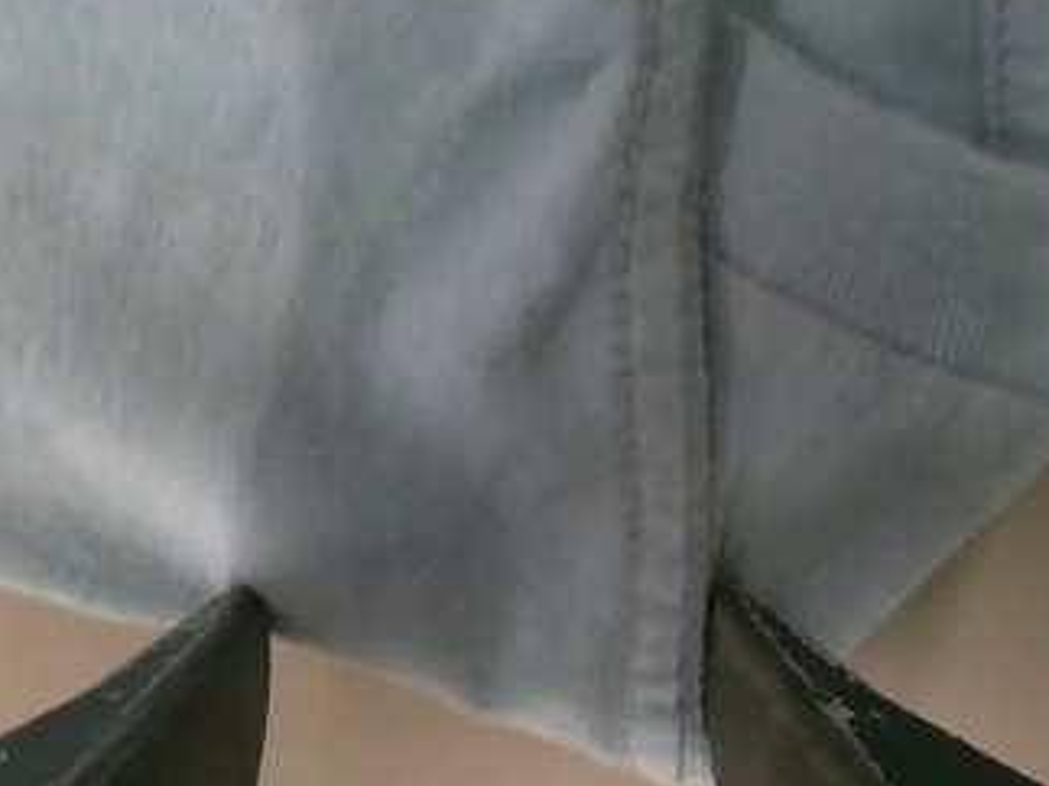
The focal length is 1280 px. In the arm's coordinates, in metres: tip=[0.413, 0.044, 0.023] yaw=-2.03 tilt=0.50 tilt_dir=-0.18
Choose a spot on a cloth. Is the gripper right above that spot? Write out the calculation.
Cloth: at (456, 151)
Spot straight below the gripper: (484, 612)
Error right in the image ~ -0.002 m
Error up in the image ~ 0.055 m
Image right, in the arm's axes = (cos(yaw), sin(yaw)) = (cos(-2.03), sin(-2.03)) = (-0.443, -0.896)
Image up, in the arm's axes = (-sin(yaw), cos(yaw)) = (0.896, -0.443)
Move = error right * image right + error up * image up = -0.002 * (-0.443, -0.896) + 0.055 * (0.896, -0.443) = (0.050, -0.023) m
New position = tip + move = (0.413, 0.044) + (0.050, -0.023) = (0.463, 0.021) m
Length of the move = sqrt(0.050**2 + (-0.023)**2) = 0.055 m
Lined up (within 0.02 m)? 0.055 >= 0.02, so no
